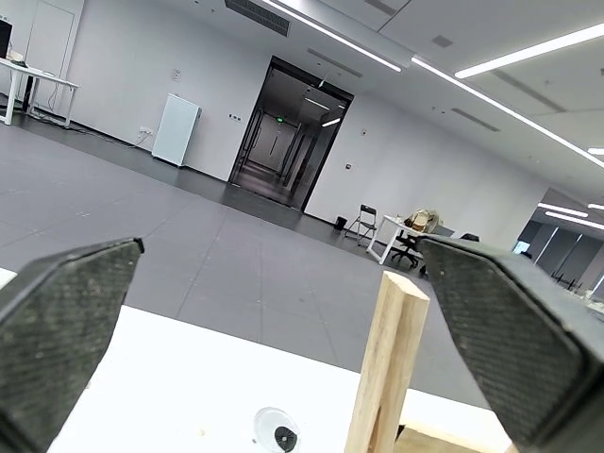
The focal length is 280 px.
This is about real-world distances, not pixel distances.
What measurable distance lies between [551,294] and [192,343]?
40.8 cm

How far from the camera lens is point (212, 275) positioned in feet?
7.16

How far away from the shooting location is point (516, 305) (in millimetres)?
56

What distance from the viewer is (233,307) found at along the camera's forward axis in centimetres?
190.0

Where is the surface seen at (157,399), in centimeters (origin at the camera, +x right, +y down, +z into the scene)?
(-14.4, 17.3, 30.0)

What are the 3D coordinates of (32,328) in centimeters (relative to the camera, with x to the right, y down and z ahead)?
(-4.9, 1.8, 5.3)

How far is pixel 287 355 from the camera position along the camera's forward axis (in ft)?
1.44

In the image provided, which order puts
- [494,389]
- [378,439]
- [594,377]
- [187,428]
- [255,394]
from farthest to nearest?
[255,394]
[187,428]
[378,439]
[494,389]
[594,377]

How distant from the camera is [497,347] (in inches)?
2.45

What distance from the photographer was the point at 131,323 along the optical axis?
0.38 metres

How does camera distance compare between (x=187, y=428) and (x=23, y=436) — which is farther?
(x=187, y=428)

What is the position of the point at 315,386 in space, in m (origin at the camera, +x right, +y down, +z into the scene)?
(0.029, 0.214, 0.402)

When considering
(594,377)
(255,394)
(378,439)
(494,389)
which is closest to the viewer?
(594,377)

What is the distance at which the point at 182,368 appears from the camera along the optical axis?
0.35m

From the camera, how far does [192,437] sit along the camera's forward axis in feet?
0.91

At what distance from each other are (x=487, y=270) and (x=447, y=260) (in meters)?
0.01

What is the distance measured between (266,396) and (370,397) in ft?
0.72

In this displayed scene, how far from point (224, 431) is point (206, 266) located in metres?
2.06

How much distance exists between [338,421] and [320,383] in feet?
0.19

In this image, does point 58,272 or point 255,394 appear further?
point 255,394

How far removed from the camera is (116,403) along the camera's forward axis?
280 mm
